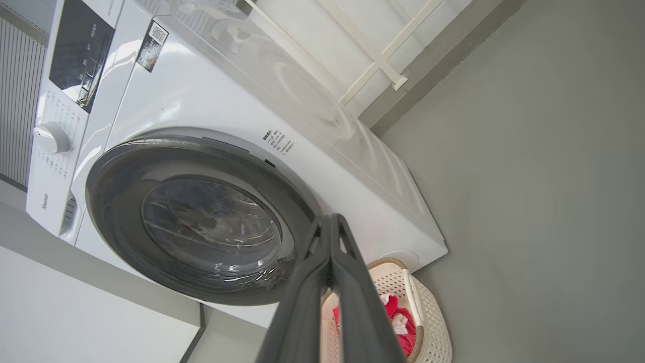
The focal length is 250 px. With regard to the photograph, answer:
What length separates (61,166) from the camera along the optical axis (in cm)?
46.6

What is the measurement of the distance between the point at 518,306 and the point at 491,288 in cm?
5.5

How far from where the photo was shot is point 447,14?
109.7cm

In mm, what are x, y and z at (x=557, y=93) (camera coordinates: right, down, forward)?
(564, -207, 553)

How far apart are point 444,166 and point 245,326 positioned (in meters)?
1.151

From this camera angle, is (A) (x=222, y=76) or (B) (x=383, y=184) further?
(B) (x=383, y=184)

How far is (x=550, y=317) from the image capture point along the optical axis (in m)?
0.354

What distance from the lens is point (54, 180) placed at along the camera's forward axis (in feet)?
1.598

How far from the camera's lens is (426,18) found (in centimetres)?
110.1

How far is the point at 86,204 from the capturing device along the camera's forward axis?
456 millimetres

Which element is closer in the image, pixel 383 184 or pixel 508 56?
pixel 383 184

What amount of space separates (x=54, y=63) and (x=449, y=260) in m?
0.829

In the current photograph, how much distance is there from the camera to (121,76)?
0.363 m

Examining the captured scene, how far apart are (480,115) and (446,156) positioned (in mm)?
155

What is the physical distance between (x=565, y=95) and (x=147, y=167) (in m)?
0.876

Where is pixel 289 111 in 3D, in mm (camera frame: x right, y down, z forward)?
(-52, -122, 436)

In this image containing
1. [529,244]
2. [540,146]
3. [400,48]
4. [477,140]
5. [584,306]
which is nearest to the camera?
[584,306]

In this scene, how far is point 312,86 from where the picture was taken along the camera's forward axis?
679mm

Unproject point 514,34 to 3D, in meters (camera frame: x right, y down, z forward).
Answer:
(0.675, -0.505, 0.811)

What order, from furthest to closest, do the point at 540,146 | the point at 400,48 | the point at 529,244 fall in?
1. the point at 400,48
2. the point at 540,146
3. the point at 529,244

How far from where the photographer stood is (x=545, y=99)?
571 millimetres

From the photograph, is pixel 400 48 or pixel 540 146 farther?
pixel 400 48

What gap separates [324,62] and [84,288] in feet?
5.765
